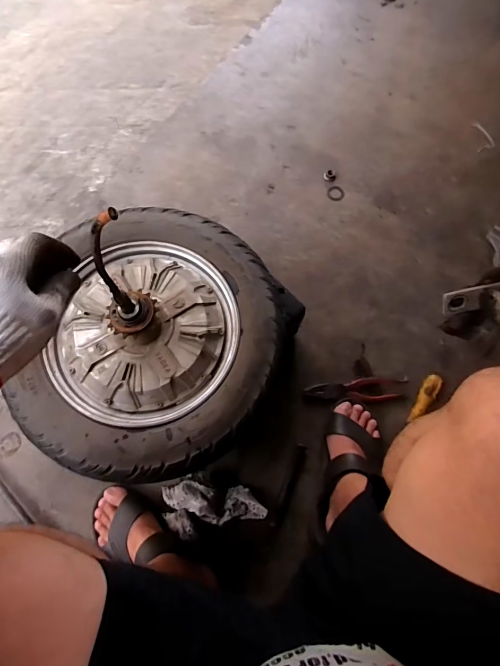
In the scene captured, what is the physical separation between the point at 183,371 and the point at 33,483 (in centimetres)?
40.2

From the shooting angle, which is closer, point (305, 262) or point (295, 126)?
point (305, 262)

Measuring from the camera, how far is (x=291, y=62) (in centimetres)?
105.3

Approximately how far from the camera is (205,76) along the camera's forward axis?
3.377 feet

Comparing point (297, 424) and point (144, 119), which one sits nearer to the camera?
point (297, 424)

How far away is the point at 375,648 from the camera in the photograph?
13.80 inches

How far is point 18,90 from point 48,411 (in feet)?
3.411

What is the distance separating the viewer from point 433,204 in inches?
35.61

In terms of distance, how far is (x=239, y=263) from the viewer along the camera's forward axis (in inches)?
22.26

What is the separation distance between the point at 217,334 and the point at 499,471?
1.217 feet

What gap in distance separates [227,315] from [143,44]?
1010 mm

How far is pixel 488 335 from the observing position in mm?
417

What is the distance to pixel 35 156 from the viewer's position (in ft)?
3.136

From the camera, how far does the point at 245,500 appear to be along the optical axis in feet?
2.183

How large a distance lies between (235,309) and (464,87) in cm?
100.1

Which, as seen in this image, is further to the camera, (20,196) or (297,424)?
(20,196)

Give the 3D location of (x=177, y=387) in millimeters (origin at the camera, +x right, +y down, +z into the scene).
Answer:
(-97, 73, 516)

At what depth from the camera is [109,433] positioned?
19.27 inches

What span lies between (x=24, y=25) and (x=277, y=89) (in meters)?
0.899

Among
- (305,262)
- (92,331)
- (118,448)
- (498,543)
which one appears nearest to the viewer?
(498,543)

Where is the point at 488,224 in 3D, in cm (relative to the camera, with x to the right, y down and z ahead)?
(57.5, -26.2, 93.1)

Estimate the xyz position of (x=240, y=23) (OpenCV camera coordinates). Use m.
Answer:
(-0.028, -0.897, 1.120)

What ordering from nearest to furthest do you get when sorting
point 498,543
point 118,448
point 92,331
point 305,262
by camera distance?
point 498,543
point 118,448
point 92,331
point 305,262
